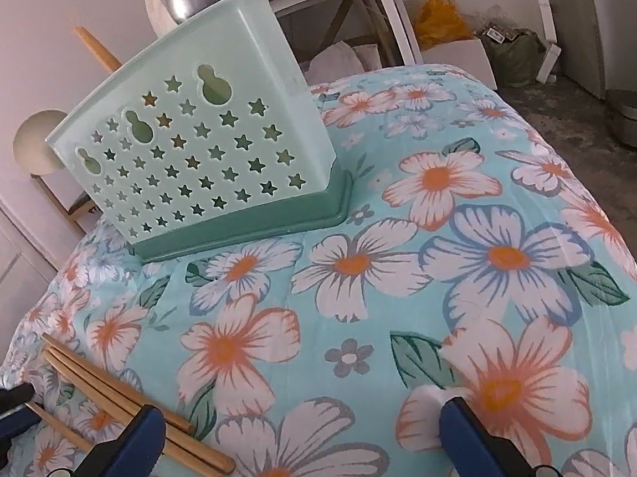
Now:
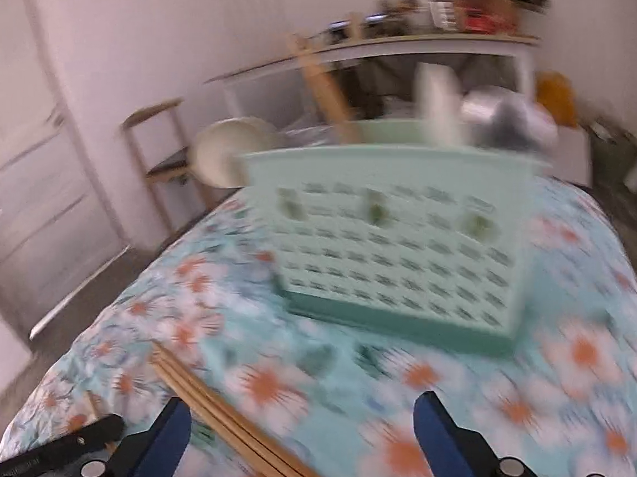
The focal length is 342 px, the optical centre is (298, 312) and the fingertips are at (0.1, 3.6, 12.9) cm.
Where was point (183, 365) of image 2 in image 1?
[61, 343]
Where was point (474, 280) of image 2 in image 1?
[252, 145]
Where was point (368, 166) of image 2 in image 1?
[120, 92]
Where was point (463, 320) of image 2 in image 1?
[269, 194]
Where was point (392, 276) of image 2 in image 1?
[188, 182]
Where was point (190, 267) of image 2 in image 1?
[71, 264]
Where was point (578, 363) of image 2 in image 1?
[431, 192]
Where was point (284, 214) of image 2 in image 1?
[90, 172]
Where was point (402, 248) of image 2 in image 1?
[179, 149]
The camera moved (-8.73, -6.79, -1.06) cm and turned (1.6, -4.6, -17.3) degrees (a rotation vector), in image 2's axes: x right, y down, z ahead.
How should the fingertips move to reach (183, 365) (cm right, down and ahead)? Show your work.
Same point in image 1: (61, 343)
Lens distortion: too large to triangulate
Depth by eye ≈ 26.4 cm
Right of the camera ≈ -9.4 cm
Down from the camera ≈ 4.2 cm
Offset = (right, down, depth) − fingertips = (-9.4, 4.2, 26.4) − (0.1, 3.6, 12.9) = (-9.5, 0.6, 13.5) cm
Would the fingertips close on that exact spot? no
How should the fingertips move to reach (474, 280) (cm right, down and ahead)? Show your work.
Same point in image 1: (252, 145)
Lens distortion: too large to triangulate
Depth by eye ≈ 18.0 cm
Right of the camera ≈ 10.2 cm
Down from the camera ≈ -1.9 cm
Offset = (right, down, depth) − fingertips = (10.2, -1.9, 18.0) − (0.1, 3.6, 12.9) = (10.1, -5.5, 5.1) cm
Would the fingertips close on that exact spot? no
